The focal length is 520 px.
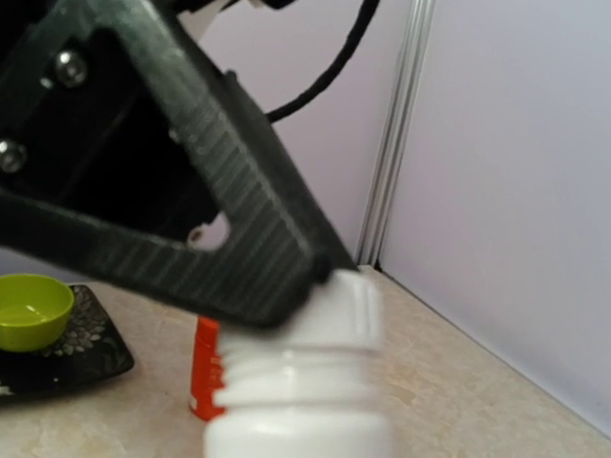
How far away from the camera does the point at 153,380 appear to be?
52.2 centimetres

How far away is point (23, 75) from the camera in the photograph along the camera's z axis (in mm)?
89

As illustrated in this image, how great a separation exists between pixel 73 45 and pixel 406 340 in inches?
26.27

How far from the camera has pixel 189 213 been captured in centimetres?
13.4

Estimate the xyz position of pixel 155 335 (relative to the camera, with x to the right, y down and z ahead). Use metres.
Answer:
(-0.180, 0.128, 0.601)

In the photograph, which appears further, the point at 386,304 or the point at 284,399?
the point at 386,304

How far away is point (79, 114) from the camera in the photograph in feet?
0.316

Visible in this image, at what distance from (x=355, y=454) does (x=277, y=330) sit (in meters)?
0.022

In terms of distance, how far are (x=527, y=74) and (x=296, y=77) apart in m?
0.347

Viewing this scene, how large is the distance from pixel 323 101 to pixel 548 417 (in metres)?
0.574

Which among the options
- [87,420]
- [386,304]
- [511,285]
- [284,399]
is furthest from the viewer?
[386,304]

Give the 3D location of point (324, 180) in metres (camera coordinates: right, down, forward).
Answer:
(0.034, -0.085, 0.897)

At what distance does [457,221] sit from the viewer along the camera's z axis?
81.8 cm

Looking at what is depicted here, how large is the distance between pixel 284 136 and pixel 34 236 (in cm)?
75.2

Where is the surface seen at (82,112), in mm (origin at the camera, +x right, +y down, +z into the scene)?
(-44, -23, 96)

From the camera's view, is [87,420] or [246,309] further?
[87,420]

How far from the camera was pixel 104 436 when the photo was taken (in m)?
0.432

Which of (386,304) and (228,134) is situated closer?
(228,134)

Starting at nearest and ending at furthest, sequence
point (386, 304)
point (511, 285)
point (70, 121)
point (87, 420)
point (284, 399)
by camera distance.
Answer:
1. point (284, 399)
2. point (70, 121)
3. point (87, 420)
4. point (511, 285)
5. point (386, 304)

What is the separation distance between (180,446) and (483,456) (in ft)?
0.997

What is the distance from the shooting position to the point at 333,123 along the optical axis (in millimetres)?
864

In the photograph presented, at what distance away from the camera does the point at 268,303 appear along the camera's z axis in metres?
0.075

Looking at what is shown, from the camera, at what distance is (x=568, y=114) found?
63.9 centimetres
